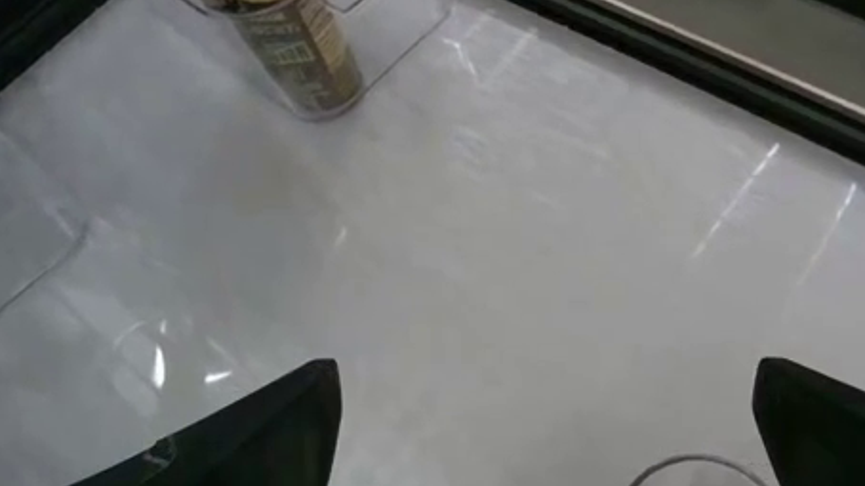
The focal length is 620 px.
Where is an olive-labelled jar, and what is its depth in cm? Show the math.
Position in the image: (284, 20)
Edge pixels: (250, 43), (329, 9)
Apparent size = √((329 − 250)² + (43 − 9)²) = 86 px
Actual size ≈ 5.2 cm
Depth = focal length × actual size ÷ apparent size = 620 × 5.2 ÷ 86 = 37.5 cm
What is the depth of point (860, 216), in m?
0.361
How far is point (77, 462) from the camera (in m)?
0.353
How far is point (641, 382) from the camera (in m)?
0.336
